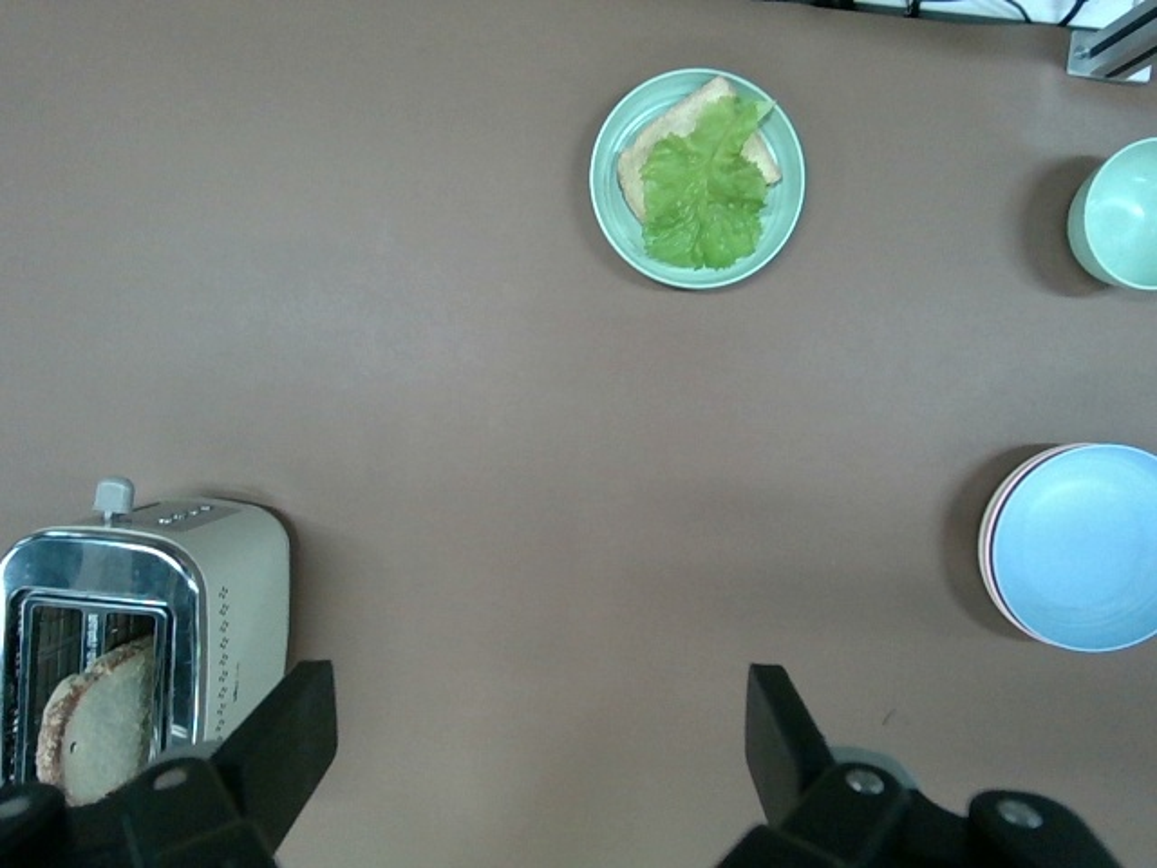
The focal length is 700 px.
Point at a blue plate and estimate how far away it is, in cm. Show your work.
Position in the image: (1074, 541)
Endpoints: (1074, 449), (1074, 650)
Span in pixels = 650 - 449 = 201 px
Physical span ~ 19.4 cm
Depth = focal length * physical span / span in pixels = 700 * 19.4 / 201 = 67.6 cm
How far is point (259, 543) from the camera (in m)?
0.61
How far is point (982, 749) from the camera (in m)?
0.70
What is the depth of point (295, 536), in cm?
67.0
